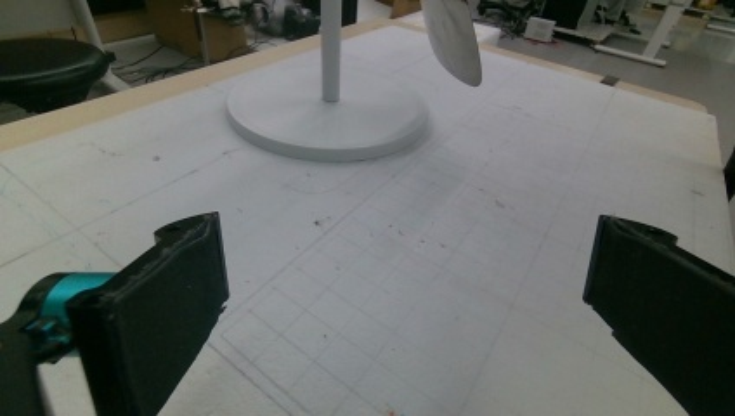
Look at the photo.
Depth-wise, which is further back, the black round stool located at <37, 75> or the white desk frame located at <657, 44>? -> The white desk frame
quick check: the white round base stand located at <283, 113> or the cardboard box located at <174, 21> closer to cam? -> The white round base stand
